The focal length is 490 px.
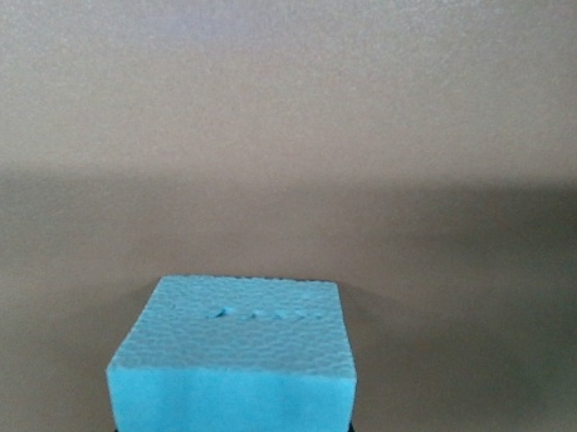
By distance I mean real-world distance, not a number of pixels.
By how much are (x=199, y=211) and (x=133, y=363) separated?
59 millimetres

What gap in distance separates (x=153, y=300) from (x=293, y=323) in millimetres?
43

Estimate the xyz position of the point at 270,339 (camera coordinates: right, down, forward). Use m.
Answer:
(-0.005, 0.032, 0.126)

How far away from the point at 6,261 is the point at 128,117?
0.06 meters

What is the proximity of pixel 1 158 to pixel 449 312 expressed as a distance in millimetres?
157

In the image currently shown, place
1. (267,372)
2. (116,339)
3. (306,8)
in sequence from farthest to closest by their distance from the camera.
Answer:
(116,339) → (306,8) → (267,372)

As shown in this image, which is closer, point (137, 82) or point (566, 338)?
point (137, 82)

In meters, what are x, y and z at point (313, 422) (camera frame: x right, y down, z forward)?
(0.006, 0.051, 0.116)

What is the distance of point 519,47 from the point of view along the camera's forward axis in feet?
0.50

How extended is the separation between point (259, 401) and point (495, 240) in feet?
0.33

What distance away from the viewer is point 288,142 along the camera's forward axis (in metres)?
0.15

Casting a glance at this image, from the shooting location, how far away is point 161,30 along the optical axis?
0.14 m

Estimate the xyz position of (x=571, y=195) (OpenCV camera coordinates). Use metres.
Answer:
(0.094, -0.007, 0.166)

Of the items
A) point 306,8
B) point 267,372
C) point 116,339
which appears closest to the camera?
point 267,372

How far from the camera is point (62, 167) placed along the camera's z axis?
151 mm

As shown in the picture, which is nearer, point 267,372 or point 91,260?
point 267,372

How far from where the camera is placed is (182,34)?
0.14 meters

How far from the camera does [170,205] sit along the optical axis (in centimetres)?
15.7

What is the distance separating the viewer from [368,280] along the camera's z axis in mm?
168

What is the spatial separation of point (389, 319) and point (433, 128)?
0.07 m

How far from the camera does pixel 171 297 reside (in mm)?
146

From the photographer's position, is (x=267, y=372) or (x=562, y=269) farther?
(x=562, y=269)

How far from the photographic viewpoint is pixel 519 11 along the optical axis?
150 mm
